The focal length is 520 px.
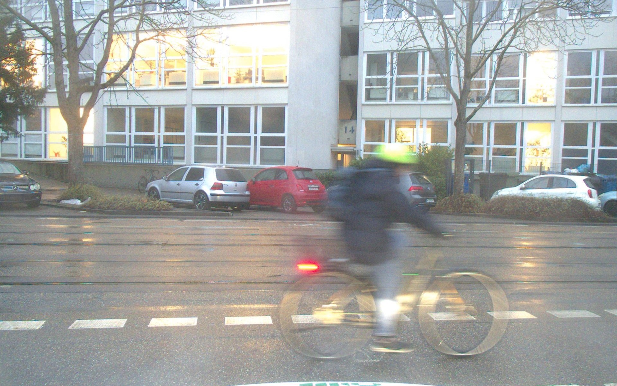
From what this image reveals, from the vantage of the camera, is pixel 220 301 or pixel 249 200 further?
pixel 249 200

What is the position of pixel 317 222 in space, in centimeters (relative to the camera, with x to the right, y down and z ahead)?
(3, 23, 394)

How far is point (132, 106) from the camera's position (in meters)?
27.5

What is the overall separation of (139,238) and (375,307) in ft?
23.5

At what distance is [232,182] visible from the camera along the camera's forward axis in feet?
53.8

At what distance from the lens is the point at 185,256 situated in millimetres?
8113

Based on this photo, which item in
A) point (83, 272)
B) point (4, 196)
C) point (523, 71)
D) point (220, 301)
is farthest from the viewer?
point (523, 71)

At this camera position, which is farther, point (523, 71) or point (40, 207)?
point (523, 71)

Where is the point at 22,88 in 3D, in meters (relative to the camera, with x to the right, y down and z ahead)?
(-11.68, -3.86, 20.86)

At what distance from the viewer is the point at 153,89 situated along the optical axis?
27.1 metres

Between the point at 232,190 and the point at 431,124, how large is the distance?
21689mm

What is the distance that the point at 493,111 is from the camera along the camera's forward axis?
30051 millimetres

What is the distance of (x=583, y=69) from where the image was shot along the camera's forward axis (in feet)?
107

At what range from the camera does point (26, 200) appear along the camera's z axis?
15.1 metres

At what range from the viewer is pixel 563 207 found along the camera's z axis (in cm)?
1704

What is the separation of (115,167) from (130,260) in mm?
19585

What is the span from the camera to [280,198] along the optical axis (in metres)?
17.2

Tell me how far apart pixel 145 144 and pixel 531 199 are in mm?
22651

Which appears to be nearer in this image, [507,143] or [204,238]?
[204,238]

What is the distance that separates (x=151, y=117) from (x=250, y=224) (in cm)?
2142

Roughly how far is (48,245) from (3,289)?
3.29 metres

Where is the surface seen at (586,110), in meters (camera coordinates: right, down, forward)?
(15.00, -4.13, 28.52)

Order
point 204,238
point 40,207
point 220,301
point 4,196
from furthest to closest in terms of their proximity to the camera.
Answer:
1. point 40,207
2. point 4,196
3. point 204,238
4. point 220,301
